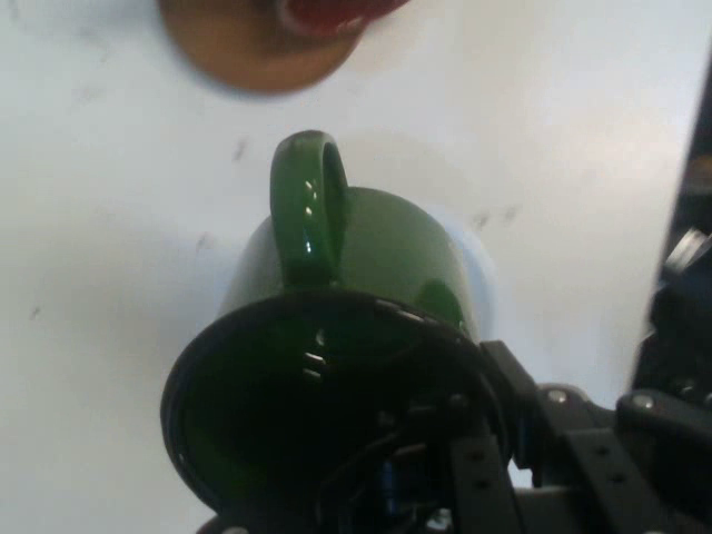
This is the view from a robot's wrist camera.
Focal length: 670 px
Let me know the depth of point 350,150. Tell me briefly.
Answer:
Approximately 445 millimeters.
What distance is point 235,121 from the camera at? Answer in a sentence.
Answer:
It's 454 millimeters away.
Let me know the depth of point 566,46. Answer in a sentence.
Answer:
The depth is 435 millimeters.
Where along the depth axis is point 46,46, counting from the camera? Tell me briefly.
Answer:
About 452 millimeters from the camera.
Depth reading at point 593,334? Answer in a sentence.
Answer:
Point 593,334 sits about 445 millimeters away.
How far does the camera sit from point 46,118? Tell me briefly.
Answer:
457 millimeters, roughly.
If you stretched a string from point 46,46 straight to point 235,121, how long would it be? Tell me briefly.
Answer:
Roughly 134 millimeters in a straight line.
